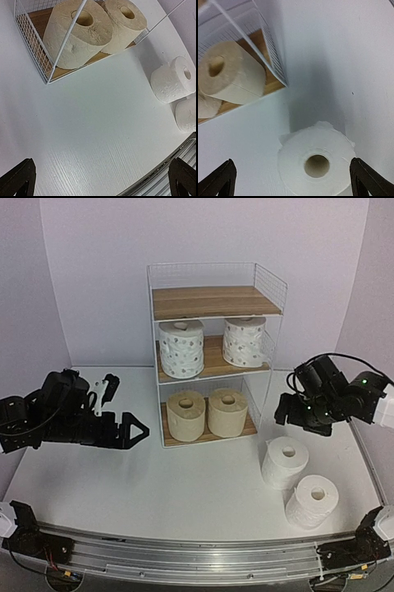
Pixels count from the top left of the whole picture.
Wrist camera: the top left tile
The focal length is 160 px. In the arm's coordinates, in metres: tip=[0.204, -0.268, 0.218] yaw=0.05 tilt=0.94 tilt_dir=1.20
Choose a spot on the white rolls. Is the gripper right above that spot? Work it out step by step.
White rolls: at (174, 78)
Where the gripper would land: (47, 154)
Gap right in the image ≈ 0.273 m
Gap up in the image ≈ 0.182 m
Image right, in the arm's axes = (cos(yaw), sin(yaw)) = (cos(0.05), sin(0.05)) = (0.999, 0.050)
Image up, in the arm's axes = (-sin(yaw), cos(yaw)) = (-0.050, 0.999)
Move = gap right · image right + gap up · image up = 0.273 · (0.999, 0.050) + 0.182 · (-0.050, 0.999) = (0.264, 0.195) m
New position = tip + move = (0.204, -0.268) + (0.264, 0.195) = (0.468, -0.073) m
Distance to move = √(0.264² + 0.195²) = 0.328 m
Lined up (within 0.02 m)? 0.328 ≥ 0.02, so no
